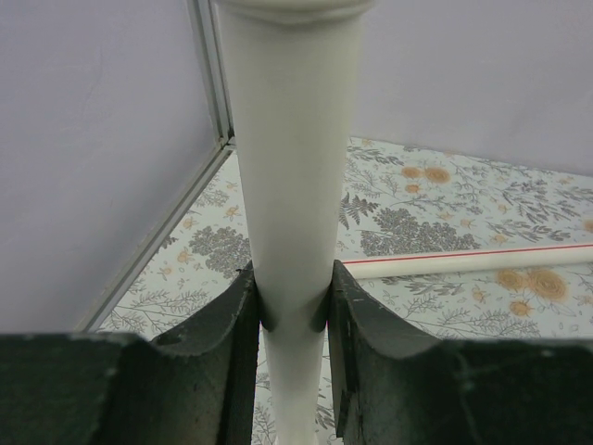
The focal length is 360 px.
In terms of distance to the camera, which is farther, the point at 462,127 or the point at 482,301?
the point at 462,127

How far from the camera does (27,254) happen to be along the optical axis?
367 mm

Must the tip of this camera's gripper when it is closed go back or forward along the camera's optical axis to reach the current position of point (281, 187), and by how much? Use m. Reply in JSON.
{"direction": "back", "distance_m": 0.065}

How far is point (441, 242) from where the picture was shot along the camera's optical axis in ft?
1.557

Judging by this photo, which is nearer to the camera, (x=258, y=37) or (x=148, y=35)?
(x=258, y=37)

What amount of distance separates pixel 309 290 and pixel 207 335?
43mm

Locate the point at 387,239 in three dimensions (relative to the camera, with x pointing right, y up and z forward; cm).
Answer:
(11.3, -2.1, 48.0)

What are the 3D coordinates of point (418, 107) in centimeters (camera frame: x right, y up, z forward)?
(18.6, 18.6, 57.7)

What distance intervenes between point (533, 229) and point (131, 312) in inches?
20.53

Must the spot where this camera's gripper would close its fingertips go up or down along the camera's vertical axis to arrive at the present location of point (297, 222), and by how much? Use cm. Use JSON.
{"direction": "up", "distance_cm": 2.0}

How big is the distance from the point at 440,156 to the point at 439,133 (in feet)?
0.120

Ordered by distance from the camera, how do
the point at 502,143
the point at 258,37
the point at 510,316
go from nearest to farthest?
the point at 258,37 → the point at 510,316 → the point at 502,143

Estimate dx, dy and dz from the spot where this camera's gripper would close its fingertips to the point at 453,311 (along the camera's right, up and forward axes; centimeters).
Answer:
(17.2, -7.9, 25.5)

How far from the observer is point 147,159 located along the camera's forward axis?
520 millimetres

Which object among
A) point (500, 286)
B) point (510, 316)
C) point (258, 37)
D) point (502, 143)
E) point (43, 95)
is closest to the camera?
point (258, 37)

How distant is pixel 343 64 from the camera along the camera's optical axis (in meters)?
0.068

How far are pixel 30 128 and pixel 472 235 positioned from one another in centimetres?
51.7

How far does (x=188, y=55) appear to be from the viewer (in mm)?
564

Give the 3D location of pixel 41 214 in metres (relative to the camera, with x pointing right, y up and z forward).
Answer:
(-0.271, 0.009, 0.374)

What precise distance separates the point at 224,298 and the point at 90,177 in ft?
1.319

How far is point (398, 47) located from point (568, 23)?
206 mm

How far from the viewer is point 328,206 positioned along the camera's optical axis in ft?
0.304

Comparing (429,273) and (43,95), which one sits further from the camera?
(429,273)

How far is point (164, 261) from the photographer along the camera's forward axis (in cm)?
45.8

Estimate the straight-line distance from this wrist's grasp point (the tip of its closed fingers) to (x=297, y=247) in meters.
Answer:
0.052

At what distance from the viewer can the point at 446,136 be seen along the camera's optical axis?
1.963 feet

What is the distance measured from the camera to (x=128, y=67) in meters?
0.448
